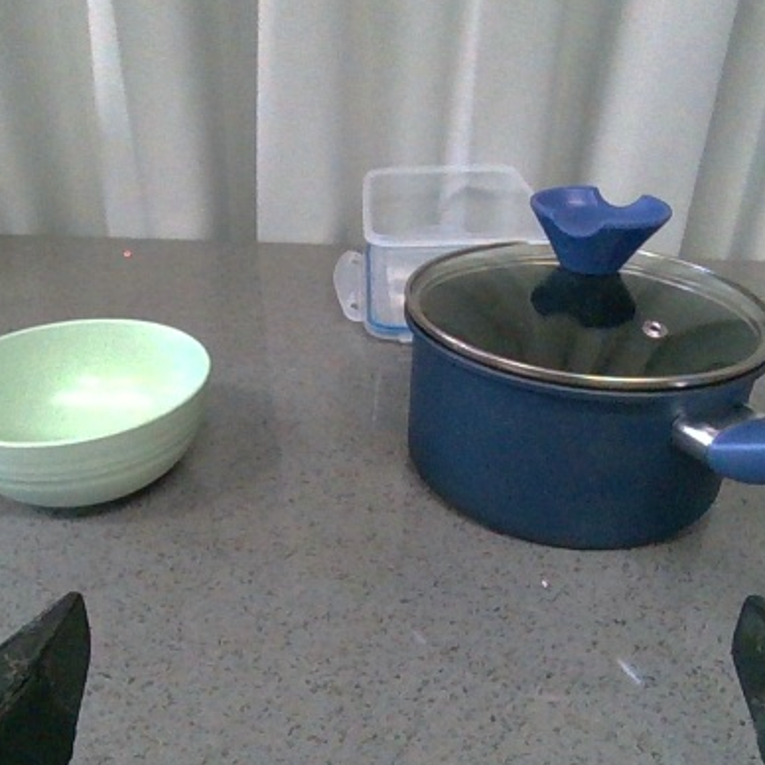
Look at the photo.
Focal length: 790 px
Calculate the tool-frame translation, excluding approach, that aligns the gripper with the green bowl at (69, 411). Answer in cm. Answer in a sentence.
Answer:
The sideways and vertical offset from the gripper's axis to the green bowl at (69, 411) is 15.7 centimeters to the left and 13.8 centimeters down.
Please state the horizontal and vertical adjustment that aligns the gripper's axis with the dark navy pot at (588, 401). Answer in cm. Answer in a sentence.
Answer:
You'd move 9.5 centimeters to the right and 7.6 centimeters down.
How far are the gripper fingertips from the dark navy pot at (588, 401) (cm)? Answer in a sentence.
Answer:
It's 23.9 centimeters.
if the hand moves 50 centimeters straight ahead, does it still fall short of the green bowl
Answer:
No.
